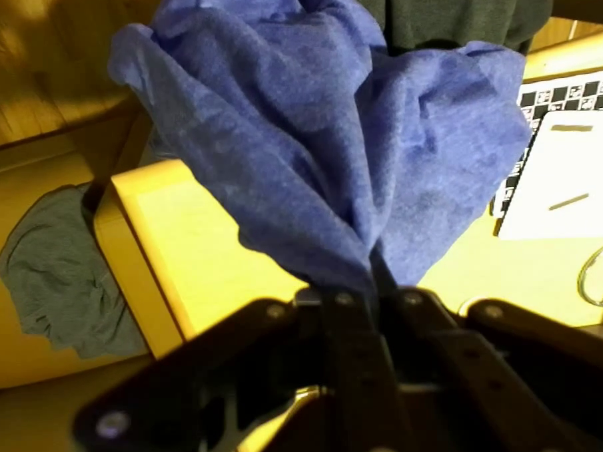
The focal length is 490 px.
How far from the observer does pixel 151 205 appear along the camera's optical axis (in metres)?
0.639

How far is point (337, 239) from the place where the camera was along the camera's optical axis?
145 mm

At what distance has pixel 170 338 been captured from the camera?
84.9 cm

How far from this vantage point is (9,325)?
1.055 meters

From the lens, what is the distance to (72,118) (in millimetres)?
1318

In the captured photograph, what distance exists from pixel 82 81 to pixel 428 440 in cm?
140.9

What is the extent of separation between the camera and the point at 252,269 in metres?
0.716

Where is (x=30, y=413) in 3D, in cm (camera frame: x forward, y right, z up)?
(111.5, -64.3, -44.7)

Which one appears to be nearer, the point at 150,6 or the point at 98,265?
the point at 98,265

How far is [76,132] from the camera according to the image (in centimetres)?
118.0

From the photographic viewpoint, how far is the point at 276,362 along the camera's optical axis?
0.395 feet

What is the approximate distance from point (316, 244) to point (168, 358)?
6.1 cm

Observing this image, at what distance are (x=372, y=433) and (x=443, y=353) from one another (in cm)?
3.1

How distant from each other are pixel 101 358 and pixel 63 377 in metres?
0.129

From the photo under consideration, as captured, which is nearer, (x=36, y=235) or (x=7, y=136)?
(x=36, y=235)

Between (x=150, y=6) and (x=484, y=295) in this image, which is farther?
(x=150, y=6)

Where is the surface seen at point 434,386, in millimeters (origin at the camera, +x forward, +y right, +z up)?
(102, 27, -33)
